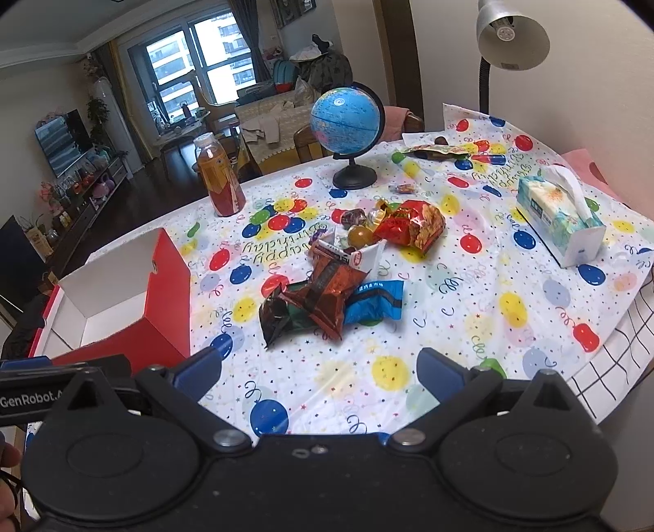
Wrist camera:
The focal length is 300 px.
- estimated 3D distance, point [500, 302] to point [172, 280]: 465 mm.
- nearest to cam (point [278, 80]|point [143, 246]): Point [143, 246].
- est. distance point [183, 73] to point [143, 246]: 4926 mm.
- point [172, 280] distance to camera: 427 mm.
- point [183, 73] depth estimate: 3677 mm.
